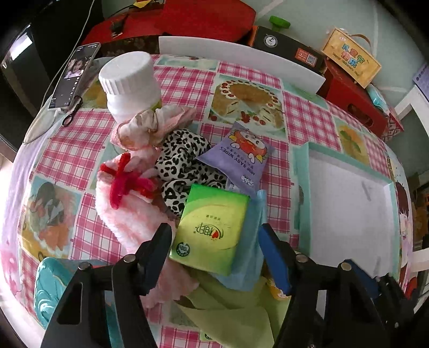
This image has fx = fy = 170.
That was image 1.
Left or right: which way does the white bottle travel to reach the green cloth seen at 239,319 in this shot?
right
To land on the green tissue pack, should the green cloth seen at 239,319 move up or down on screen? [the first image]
up
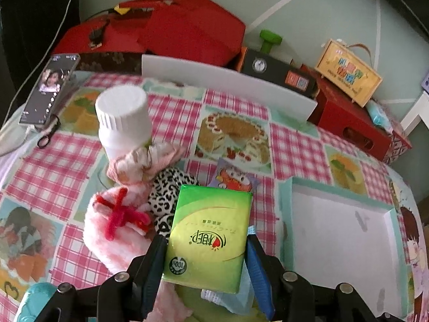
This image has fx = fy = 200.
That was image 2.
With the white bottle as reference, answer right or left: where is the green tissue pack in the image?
right
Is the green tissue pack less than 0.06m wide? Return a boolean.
true
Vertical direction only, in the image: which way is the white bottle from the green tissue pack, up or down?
up
